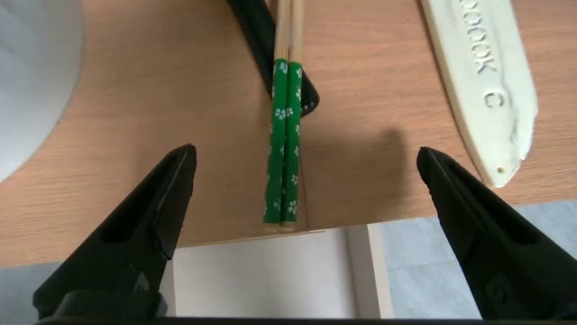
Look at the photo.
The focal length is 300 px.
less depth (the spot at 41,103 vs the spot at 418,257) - The spot at 41,103
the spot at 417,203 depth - 13.9 centimeters
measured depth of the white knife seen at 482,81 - 14.8 centimeters
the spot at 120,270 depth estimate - 6.9 centimeters
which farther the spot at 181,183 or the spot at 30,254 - The spot at 30,254
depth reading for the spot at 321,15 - 15.4 centimeters
